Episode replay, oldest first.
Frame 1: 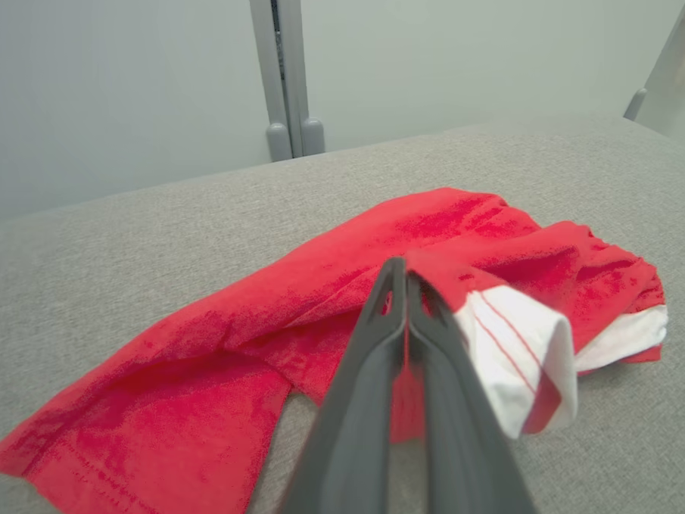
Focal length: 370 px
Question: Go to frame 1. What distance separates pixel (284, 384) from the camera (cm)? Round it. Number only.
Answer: 19

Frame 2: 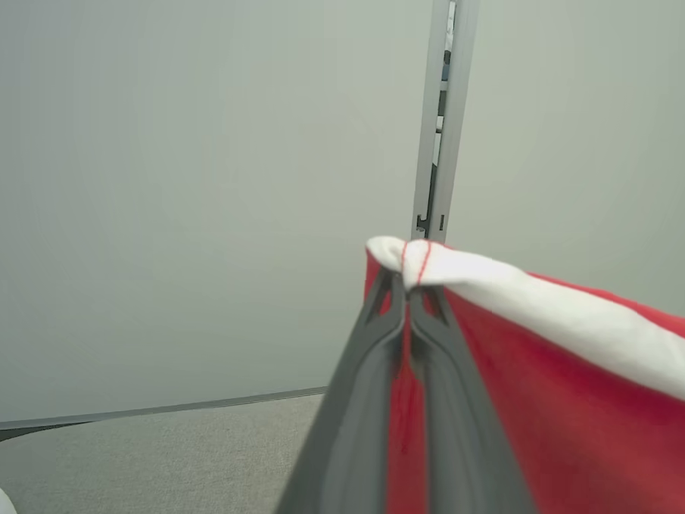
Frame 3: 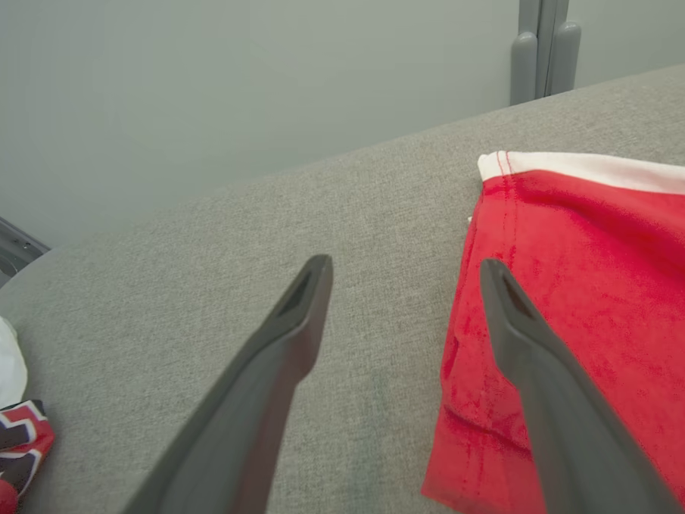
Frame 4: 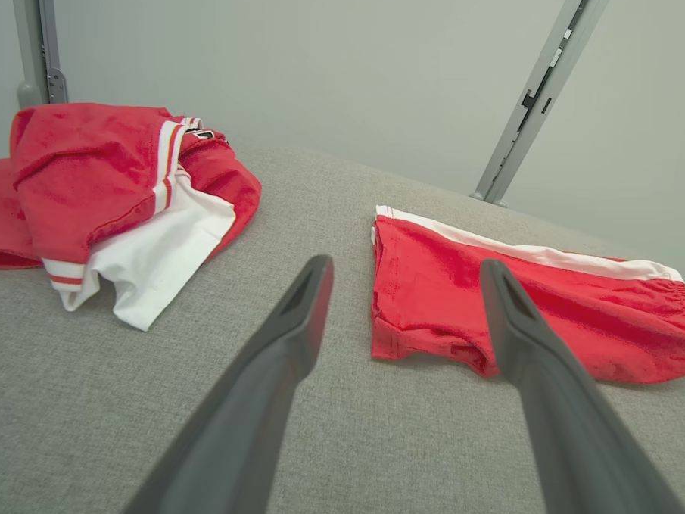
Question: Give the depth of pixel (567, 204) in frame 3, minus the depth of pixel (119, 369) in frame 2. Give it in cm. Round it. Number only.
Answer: -65

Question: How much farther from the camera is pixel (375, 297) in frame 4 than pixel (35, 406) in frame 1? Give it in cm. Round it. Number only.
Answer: 7

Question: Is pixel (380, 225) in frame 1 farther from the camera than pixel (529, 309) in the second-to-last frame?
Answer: Yep

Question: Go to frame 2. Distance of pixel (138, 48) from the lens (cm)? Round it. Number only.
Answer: 59

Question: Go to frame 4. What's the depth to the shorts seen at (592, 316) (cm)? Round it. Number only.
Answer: 28

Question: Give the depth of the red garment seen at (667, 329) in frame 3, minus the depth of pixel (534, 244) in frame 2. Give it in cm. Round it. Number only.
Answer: -68

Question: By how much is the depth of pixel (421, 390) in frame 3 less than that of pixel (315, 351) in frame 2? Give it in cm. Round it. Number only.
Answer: 70

